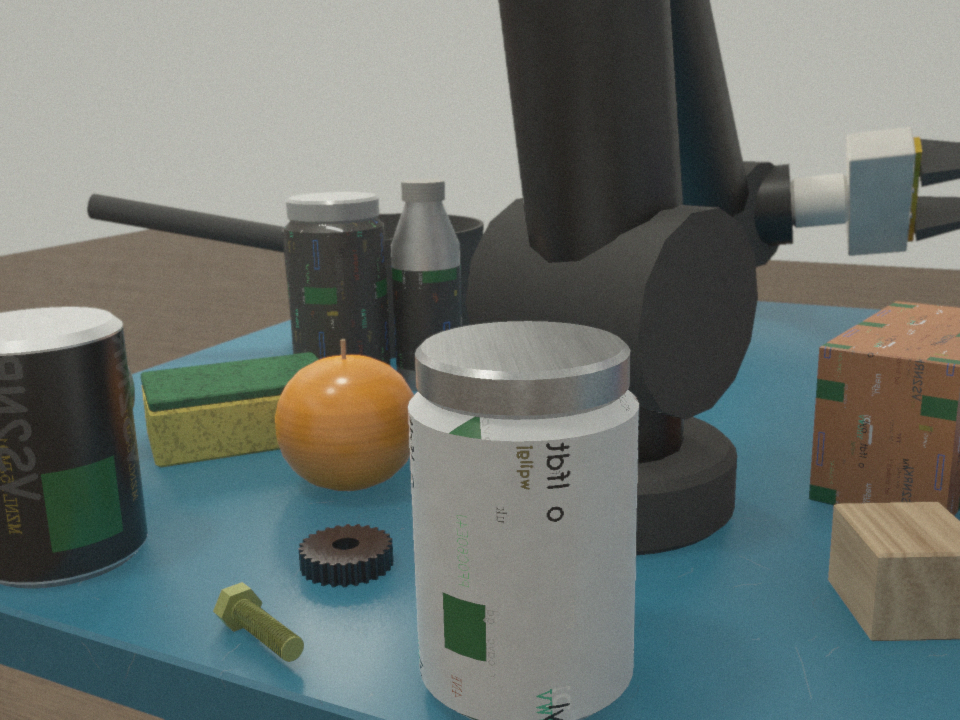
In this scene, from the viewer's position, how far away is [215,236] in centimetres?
84.2

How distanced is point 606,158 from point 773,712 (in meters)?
0.222

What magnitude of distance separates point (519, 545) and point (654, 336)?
0.145 meters

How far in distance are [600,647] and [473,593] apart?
46 mm

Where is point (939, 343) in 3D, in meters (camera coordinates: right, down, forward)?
(0.222, -0.008, 0.480)

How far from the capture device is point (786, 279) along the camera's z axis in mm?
4405

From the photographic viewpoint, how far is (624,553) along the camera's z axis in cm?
32.1

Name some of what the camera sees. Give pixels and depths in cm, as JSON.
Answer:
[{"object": "jar", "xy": [337, 275], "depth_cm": 65.2}, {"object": "bolt", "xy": [254, 620], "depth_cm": 37.7}]

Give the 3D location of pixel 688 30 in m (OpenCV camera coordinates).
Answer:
(0.117, -0.185, 0.558)

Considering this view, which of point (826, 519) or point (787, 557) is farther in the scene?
point (826, 519)

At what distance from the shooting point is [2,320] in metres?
0.439

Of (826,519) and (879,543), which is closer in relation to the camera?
(879,543)

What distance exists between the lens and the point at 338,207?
2.113 feet

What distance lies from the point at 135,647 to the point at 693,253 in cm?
27.7

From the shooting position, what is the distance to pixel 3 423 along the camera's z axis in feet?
1.329

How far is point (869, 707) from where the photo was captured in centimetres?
33.4

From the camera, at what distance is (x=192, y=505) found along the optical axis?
0.513 meters

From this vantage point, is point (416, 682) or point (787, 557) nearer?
point (416, 682)
